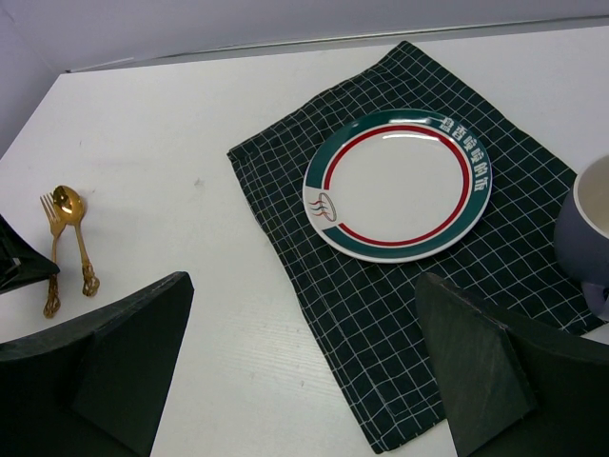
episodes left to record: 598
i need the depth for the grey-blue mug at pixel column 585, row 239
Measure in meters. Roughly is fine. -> 0.26 m
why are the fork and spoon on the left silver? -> They aren't silver, the fork and spoon are gold-coloured.
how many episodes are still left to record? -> There are 598 episodes left to record.
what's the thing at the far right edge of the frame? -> It's a mug, partly cut off by the edge of the picture.
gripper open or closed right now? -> Open
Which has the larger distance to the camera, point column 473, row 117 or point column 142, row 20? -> Point column 142, row 20
